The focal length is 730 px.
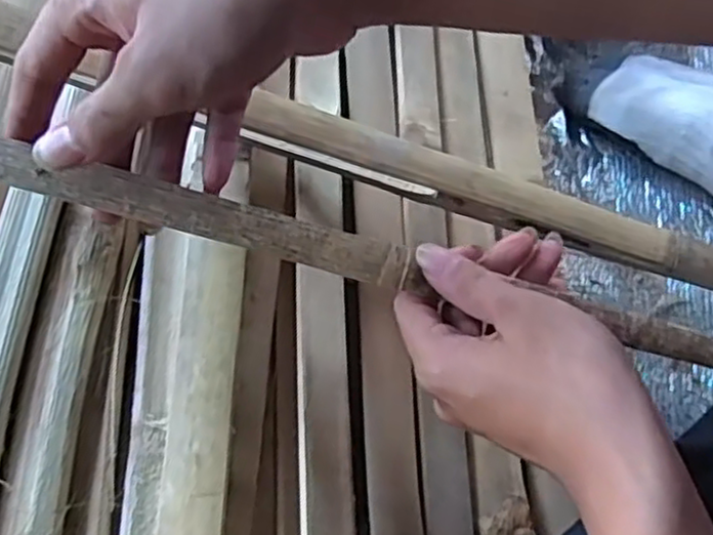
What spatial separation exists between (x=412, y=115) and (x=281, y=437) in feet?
0.673

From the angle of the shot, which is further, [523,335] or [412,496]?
[412,496]

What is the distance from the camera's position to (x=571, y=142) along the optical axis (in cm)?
52.4

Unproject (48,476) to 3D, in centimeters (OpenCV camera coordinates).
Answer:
(-12.9, 8.7, 31.0)

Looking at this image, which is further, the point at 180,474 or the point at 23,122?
the point at 180,474

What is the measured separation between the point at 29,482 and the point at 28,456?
0.034 feet

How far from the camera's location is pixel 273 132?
0.350 m

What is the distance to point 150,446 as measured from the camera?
33.0 cm

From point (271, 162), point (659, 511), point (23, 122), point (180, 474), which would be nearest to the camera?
point (659, 511)

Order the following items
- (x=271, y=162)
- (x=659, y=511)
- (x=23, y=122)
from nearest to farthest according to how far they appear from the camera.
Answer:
(x=659, y=511) → (x=23, y=122) → (x=271, y=162)

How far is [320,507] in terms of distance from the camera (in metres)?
0.332

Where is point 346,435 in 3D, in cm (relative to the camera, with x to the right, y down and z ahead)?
(-0.5, 8.1, 35.4)

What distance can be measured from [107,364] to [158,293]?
4.2 cm

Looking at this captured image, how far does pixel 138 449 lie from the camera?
1.080 ft

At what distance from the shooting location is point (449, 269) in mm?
328

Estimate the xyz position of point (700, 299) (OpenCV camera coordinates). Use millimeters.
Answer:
(227, 21, 481)

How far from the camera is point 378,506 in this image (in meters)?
0.373

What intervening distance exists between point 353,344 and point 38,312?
5.80 inches

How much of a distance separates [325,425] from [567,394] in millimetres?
122

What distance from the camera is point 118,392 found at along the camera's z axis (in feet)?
1.107

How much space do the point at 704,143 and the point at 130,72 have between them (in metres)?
0.366

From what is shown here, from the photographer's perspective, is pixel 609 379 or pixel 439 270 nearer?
pixel 609 379

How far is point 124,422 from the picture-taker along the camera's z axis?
336 millimetres
